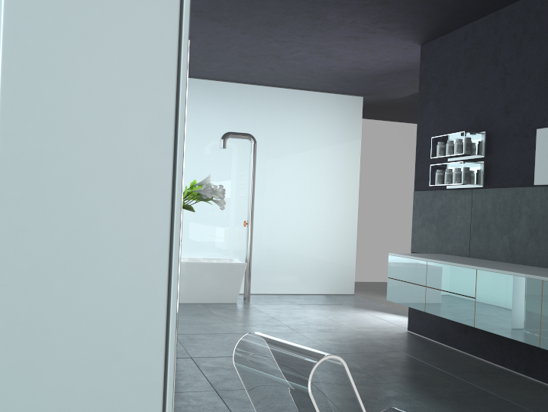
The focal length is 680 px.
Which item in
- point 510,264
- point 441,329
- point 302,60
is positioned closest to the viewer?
point 510,264

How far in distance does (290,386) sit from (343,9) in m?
5.49

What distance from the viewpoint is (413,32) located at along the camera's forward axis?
27.3 ft

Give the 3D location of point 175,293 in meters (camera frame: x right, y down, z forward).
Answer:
(-0.23, 0.20, 1.59)

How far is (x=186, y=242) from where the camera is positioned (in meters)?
11.9

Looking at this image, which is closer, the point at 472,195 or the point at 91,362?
the point at 91,362

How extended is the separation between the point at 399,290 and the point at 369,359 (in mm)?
947

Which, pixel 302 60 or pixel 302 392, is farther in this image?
pixel 302 60

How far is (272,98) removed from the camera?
1236 cm

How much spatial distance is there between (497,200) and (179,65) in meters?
6.03

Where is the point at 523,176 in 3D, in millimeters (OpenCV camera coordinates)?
(2506, -292, 6663)

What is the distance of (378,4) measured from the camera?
7.30 m

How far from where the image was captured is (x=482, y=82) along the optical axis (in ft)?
24.5

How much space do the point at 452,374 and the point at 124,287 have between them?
5.50 meters

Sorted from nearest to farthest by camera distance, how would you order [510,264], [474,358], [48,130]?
[48,130] → [510,264] → [474,358]

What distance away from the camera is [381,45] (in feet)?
29.6

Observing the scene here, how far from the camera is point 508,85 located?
22.9ft

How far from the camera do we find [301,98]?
1251cm

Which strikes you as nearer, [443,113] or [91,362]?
[91,362]

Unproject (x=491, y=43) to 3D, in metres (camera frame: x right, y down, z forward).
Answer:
(2.39, -1.78, 7.33)

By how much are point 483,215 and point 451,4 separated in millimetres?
2286

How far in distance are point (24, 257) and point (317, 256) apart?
1122 cm

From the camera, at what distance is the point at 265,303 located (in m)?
11.2
